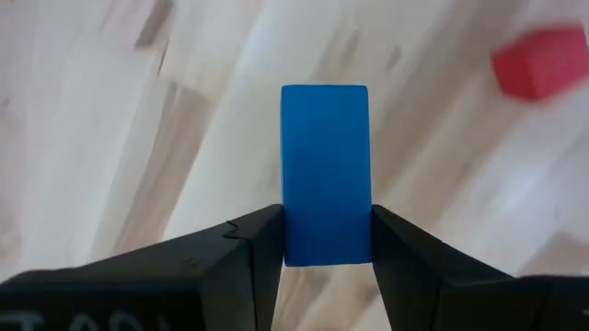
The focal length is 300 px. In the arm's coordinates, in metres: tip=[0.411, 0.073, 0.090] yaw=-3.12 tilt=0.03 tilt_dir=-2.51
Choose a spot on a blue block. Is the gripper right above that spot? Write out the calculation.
Blue block: at (326, 119)
Spot straight below the gripper: (324, 220)
Gap right in the picture ≈ 0.000 m
Gap up in the picture ≈ 0.036 m
Picture right, in the arm's axes = (cos(yaw), sin(yaw)) = (cos(-3.12), sin(-3.12)) = (-1.000, -0.022)
Picture up, in the arm's axes = (-sin(yaw), cos(yaw)) = (0.022, -1.000)
Move = gap right · picture right + gap up · picture up = 0.000 · (-1.000, -0.022) + 0.036 · (0.022, -1.000) = (0.001, -0.036) m
Goal = tip + move = (0.411, 0.073) + (0.001, -0.036) = (0.412, 0.037) m
Length of the move = √(0.001² + (-0.036)²) = 0.036 m
Lined up (within 0.02 m)? 0.036 ≥ 0.02, so no
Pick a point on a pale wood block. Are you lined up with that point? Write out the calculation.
Pale wood block: at (135, 17)
Spot straight below the gripper: (324, 220)
Gap right in the picture ≈ -0.099 m
Gap up in the picture ≈ 0.080 m
Picture right, in the arm's axes = (cos(yaw), sin(yaw)) = (cos(-3.12), sin(-3.12)) = (-1.000, -0.022)
Picture up, in the arm's axes = (-sin(yaw), cos(yaw)) = (0.022, -1.000)
Move = gap right · picture right + gap up · picture up = -0.099 · (-1.000, -0.022) + 0.080 · (0.022, -1.000) = (0.101, -0.078) m
Goal = tip + move = (0.411, 0.073) + (0.101, -0.078) = (0.512, -0.005) m
Length of the move = √(0.101² + (-0.078)²) = 0.128 m
Lined up (within 0.02 m)? 0.128 ≥ 0.02, so no
